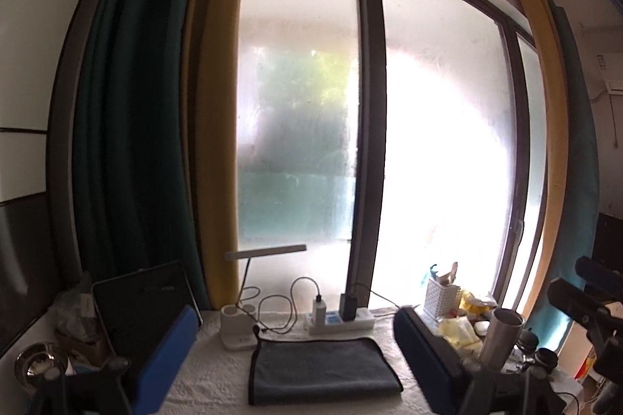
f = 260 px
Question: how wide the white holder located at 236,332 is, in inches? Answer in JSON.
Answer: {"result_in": 3.2}

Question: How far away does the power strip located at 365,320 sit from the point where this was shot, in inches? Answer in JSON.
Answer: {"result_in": 26.7}

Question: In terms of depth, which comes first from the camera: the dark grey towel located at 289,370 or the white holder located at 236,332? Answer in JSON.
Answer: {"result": "dark grey towel"}

